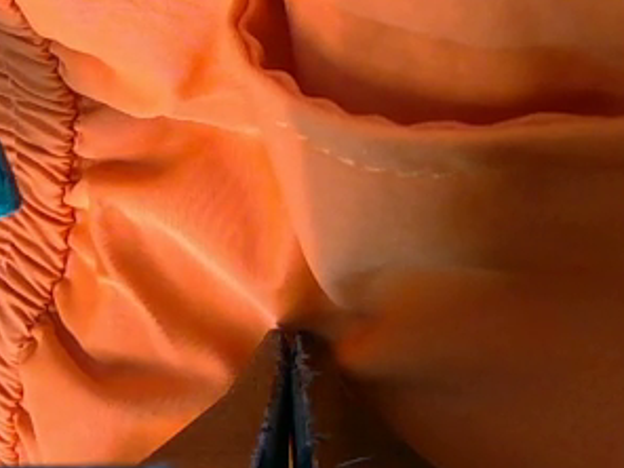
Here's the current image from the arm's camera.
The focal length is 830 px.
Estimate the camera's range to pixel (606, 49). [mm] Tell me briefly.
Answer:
Roughly 100 millimetres from the viewpoint.
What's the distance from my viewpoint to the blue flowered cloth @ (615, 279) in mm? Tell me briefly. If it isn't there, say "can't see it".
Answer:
can't see it
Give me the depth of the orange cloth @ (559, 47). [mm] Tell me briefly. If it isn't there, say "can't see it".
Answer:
102 millimetres from the camera.
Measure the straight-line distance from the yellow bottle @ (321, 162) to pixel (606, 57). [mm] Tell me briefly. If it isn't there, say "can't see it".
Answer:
can't see it
